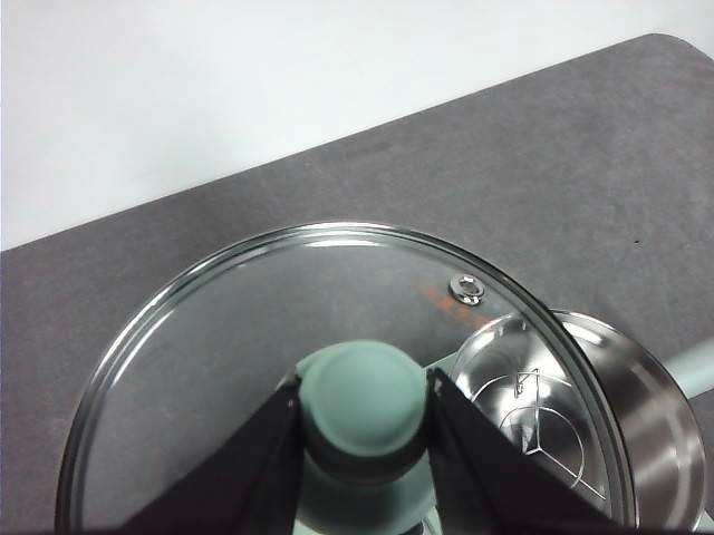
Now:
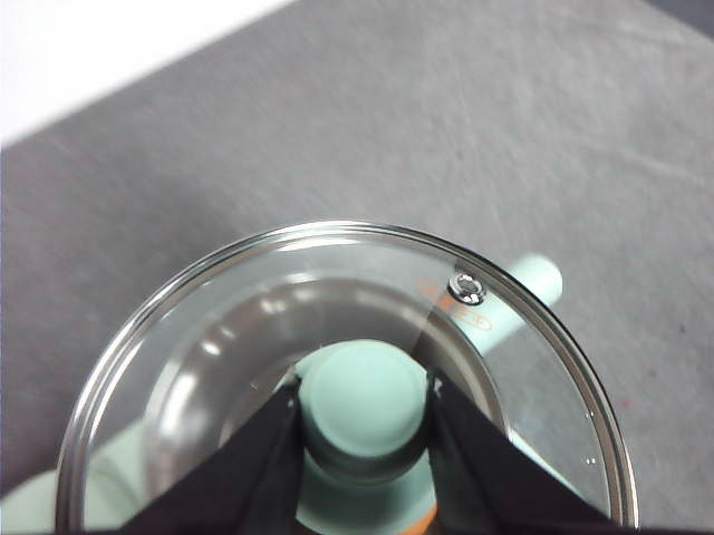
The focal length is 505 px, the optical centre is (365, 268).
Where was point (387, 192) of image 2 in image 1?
[571, 258]
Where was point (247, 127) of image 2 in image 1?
[459, 183]
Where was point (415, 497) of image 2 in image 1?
moved
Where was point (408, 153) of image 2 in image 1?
[592, 230]
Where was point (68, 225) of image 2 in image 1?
hidden
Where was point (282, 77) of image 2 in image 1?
[491, 147]
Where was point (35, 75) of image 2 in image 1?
[317, 115]
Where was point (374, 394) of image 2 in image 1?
moved
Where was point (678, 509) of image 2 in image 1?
out of view
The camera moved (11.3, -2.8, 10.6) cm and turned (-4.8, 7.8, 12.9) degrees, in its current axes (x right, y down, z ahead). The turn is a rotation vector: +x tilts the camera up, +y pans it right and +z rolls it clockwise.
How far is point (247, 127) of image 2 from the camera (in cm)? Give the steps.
Match in image 1: (459, 183)
Lens distortion: small
With the camera's turn undone = (459, 183) rotated by (4.8, -7.8, -12.9) degrees = (365, 129)
Disparity in x = 365 - 247 = 118 px
Pixels from centre = 365 - 365 = 0 px
Depth = (focal length * move right - pixels from centre * move ahead) / disparity = (505 * 11.3 - 0 * 10.6) / 118 = (5706.5 - 0) / 118 = 5706.5 / 118 = 48.4 cm
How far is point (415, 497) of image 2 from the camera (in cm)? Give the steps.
Match in image 1: it moved, so can't triangulate
Depth ≈ 11.7 cm
